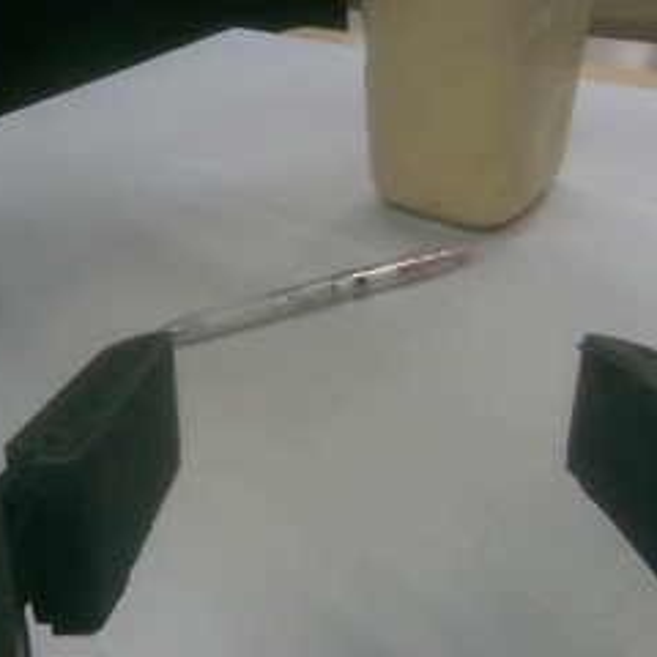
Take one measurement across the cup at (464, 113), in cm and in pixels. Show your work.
Actual size ≈ 9.7 cm
Edges: (368, 113), (570, 113)
Apparent size = 570 - 368 = 202 px
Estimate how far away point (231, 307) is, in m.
0.254
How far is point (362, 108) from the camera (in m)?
0.429
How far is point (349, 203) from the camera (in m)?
0.329
